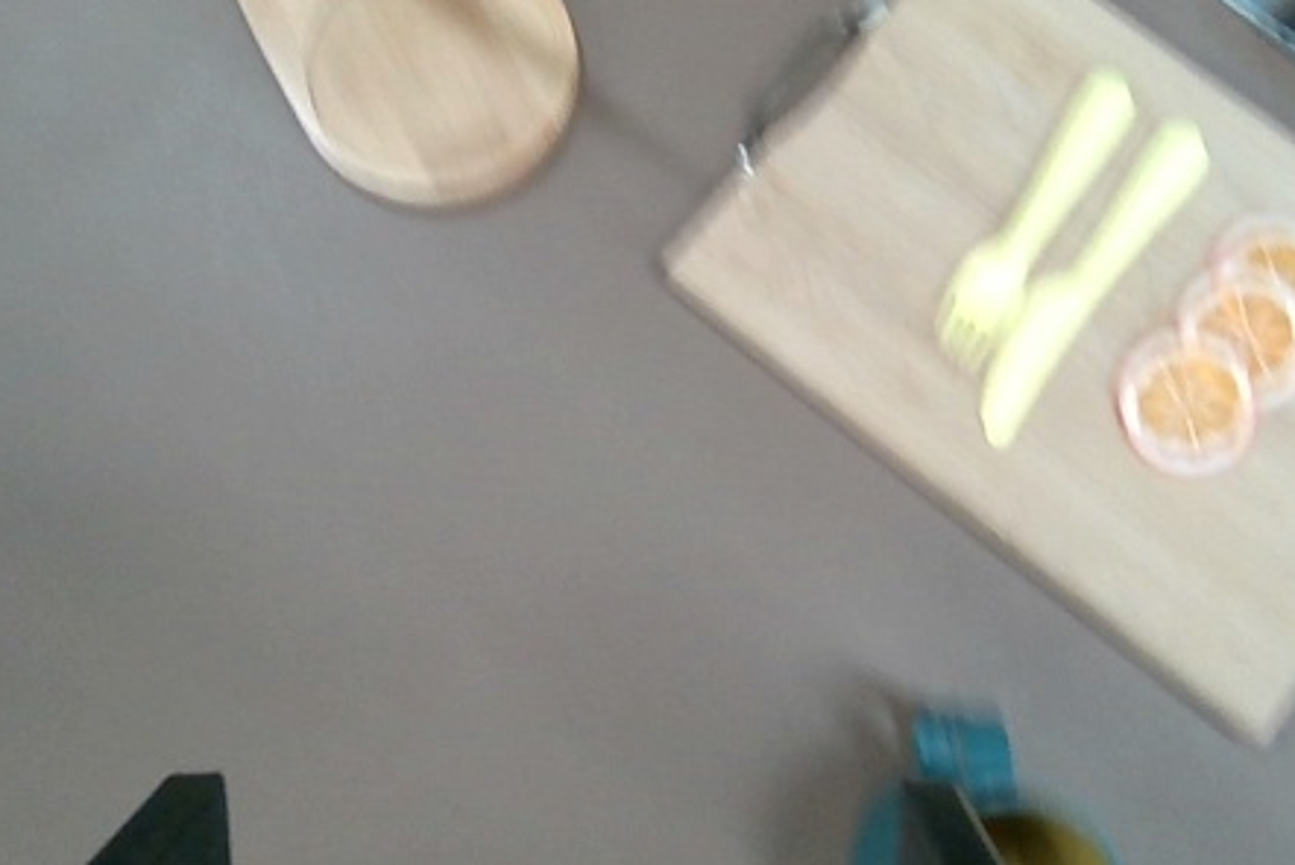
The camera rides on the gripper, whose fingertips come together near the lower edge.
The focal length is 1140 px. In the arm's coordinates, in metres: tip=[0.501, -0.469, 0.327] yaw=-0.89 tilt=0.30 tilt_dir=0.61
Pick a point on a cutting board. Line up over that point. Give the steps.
Cutting board: at (821, 253)
Spot straight below the gripper: (598, 724)
Gap right in the image ≈ 0.105 m
Gap up in the image ≈ 0.204 m
Image right, in the arm's axes = (cos(yaw), sin(yaw)) = (cos(-0.89), sin(-0.89)) = (0.629, -0.777)
Image up, in the arm's axes = (-sin(yaw), cos(yaw)) = (0.777, 0.629)
Move = gap right × image right + gap up × image up = 0.105 × (0.629, -0.777) + 0.204 × (0.777, 0.629) = (0.225, 0.047) m
Target = tip + move = (0.501, -0.469) + (0.225, 0.047) = (0.726, -0.422) m
Length of the move = √(0.225² + 0.047²) = 0.230 m
Lined up already (within 0.02 m)? 0.230 ≥ 0.02, so no
